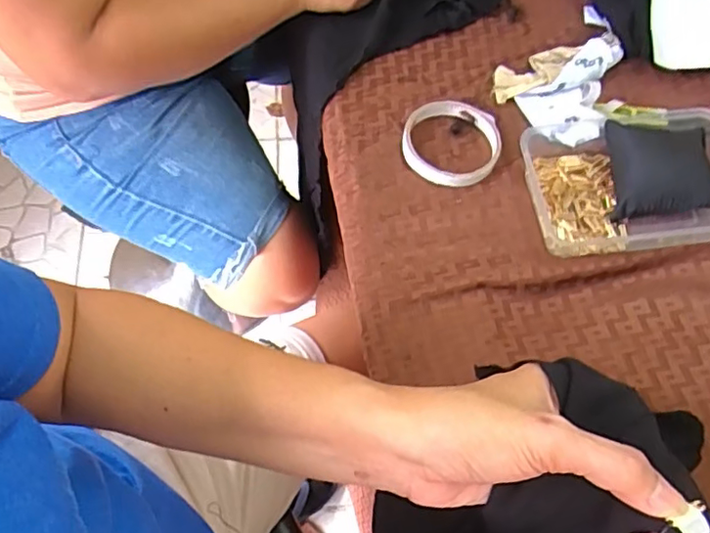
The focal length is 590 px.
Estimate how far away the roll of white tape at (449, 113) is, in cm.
51.9
